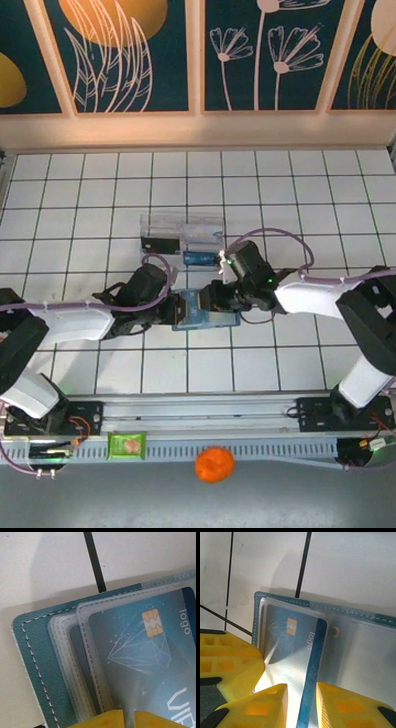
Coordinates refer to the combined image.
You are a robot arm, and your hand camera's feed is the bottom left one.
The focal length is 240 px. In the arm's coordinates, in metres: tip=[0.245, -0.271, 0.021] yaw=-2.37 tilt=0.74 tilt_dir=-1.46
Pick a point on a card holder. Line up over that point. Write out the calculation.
Card holder: pixel (36, 661)
Where the gripper would land: (113, 715)
Offset right in the image ≈ -0.034 m
Offset up in the image ≈ 0.024 m
Image right, in the arm's axes = (cos(yaw), sin(yaw)) = (cos(-2.37), sin(-2.37)) = (-0.717, -0.697)
Image up, in the arm's axes = (-sin(yaw), cos(yaw)) = (0.697, -0.717)
Move = offset right * image right + offset up * image up = -0.034 * (-0.717, -0.697) + 0.024 * (0.697, -0.717) = (0.041, 0.006) m
Target = tip + move = (0.245, -0.271) + (0.041, 0.006) = (0.286, -0.265) m
Distance to move = sqrt(0.041^2 + 0.006^2) = 0.041 m
Lined up before the move (within 0.02 m)? 0.041 >= 0.02, so no
